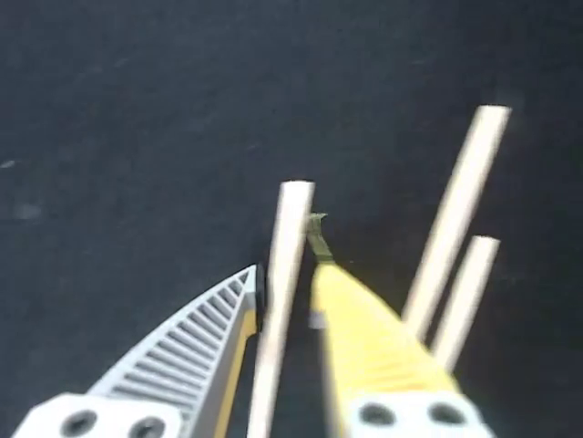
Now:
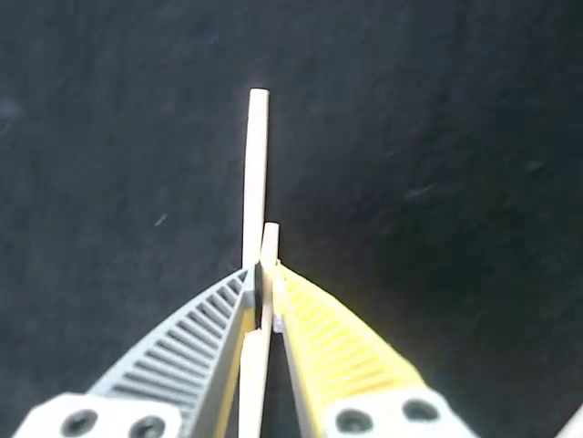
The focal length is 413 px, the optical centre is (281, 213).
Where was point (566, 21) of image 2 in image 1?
out of view
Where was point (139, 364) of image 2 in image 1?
on the gripper
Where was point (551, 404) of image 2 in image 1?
out of view
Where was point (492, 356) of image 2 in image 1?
out of view
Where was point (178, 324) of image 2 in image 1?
on the gripper
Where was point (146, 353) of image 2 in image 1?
on the gripper
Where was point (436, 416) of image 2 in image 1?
on the gripper
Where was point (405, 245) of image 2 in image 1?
hidden
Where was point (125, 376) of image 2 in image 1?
on the gripper
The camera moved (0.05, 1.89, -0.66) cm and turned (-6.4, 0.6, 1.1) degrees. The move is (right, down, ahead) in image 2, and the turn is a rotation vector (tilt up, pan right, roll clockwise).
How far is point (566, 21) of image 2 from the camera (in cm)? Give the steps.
Same point in image 1: out of view, so can't triangulate
Estimated depth ≈ 10.4 cm
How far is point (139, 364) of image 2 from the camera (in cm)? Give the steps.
Same point in image 1: it moves with the camera, so can't triangulate
Estimated depth ≈ 8.9 cm
